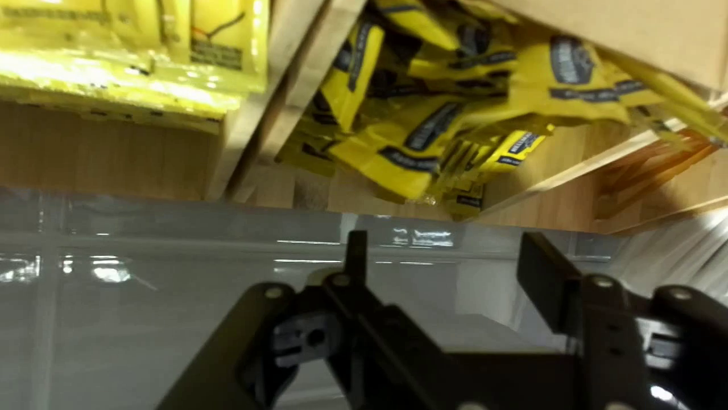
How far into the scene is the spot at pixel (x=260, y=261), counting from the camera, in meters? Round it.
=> 0.27 meters.
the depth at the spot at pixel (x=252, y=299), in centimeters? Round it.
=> 11 centimeters.
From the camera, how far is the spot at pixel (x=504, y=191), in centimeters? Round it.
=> 27 centimeters.
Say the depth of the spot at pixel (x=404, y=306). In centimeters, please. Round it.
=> 33 centimeters.
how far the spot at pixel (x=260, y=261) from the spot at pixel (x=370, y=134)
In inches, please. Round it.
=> 7 inches.
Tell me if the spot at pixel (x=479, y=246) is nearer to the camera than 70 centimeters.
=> Yes.
